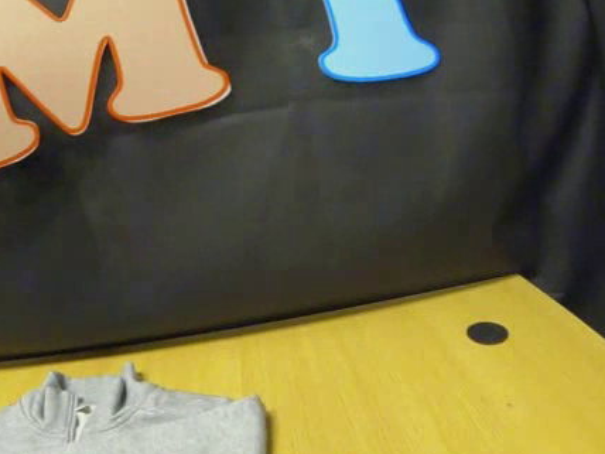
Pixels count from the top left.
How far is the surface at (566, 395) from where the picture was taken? 387 mm
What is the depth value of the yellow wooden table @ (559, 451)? 313 mm
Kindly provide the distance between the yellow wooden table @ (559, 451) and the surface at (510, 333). 217 mm
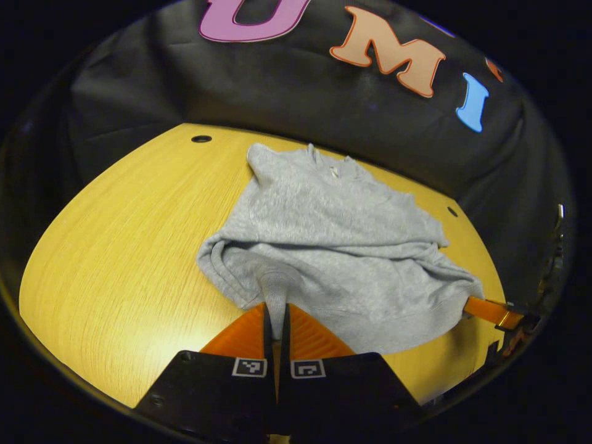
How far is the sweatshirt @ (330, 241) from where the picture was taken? 237 mm
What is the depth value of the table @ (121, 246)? 171 mm
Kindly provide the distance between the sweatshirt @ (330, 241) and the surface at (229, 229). 120 mm
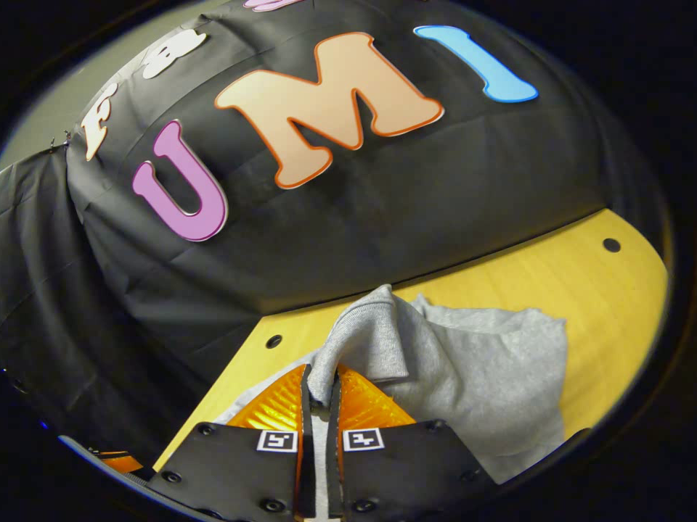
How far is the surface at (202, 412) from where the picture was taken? 349 mm
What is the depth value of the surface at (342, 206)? 438 mm
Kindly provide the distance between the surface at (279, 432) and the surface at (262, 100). 524 mm
